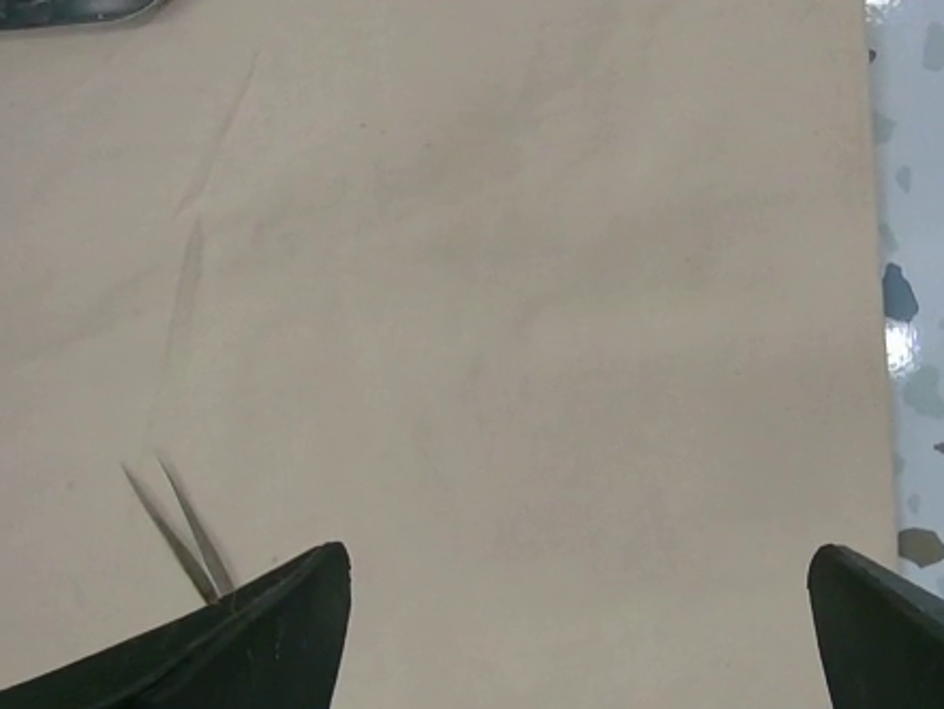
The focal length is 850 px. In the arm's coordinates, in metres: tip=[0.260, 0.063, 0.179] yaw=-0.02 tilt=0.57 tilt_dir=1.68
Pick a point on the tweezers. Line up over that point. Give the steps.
Tweezers: at (200, 562)
Where the gripper would land: (622, 370)
Error right in the image ≈ -0.177 m
Error up in the image ≈ -0.085 m
Image right, in the arm's axes = (cos(yaw), sin(yaw)) = (cos(-0.02), sin(-0.02)) = (1.000, -0.020)
Image up, in the arm's axes = (-sin(yaw), cos(yaw)) = (0.020, 1.000)
Move = error right * image right + error up * image up = -0.177 * (1.000, -0.020) + (-0.085) * (0.020, 1.000) = (-0.179, -0.081) m
Goal = tip + move = (0.260, 0.063) + (-0.179, -0.081) = (0.081, -0.018) m
Distance to move = sqrt((-0.179)^2 + (-0.081)^2) = 0.196 m
Lined up before the move (within 0.02 m)? 0.196 >= 0.02, so no
